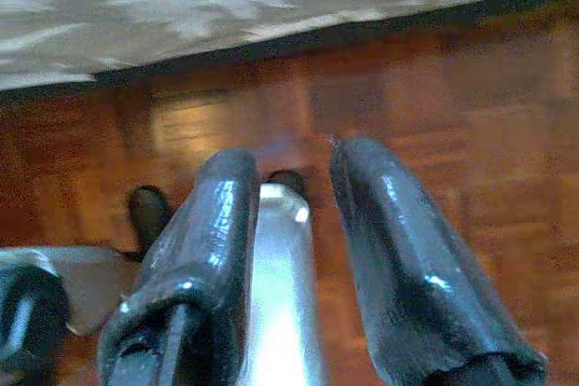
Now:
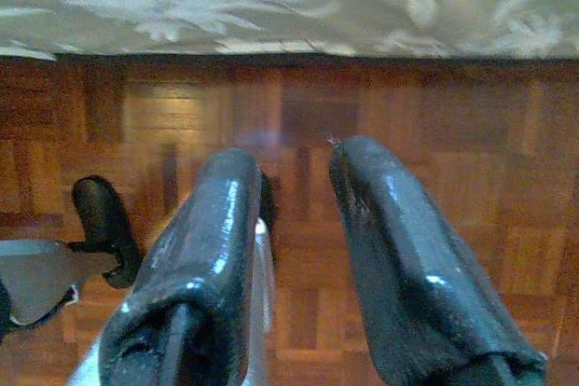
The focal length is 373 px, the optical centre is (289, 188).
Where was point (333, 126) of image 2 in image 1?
[363, 105]
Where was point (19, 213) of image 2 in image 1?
hidden
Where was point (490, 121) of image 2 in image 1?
[515, 72]
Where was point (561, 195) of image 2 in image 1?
out of view
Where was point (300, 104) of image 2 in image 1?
[328, 89]
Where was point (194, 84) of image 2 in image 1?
[223, 88]
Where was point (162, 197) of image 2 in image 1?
hidden
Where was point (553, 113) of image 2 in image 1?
[576, 52]
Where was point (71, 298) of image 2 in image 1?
hidden
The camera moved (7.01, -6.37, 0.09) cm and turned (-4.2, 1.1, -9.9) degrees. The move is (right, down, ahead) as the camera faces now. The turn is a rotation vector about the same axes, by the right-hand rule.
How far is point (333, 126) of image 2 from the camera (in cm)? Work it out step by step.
Same point in image 1: (363, 105)
Lens distortion: small
Corrected for the turn = (363, 105) rotated by (4.2, -1.1, 9.9) degrees = (373, 90)
Shift in x = 373 − 333 = 40 px
Pixels from centre = 373 − 289 = 84 px
Depth = (focal length × move right − pixels from centre × move ahead) / shift = (373 × 7.01 − 84 × 0.09) / 40 = (2614.73 − 7.56) / 40 = 2607.17 / 40 = 65.2 cm
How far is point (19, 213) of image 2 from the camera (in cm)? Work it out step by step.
Same point in image 1: hidden, so can't triangulate
Depth ≈ 72.9 cm
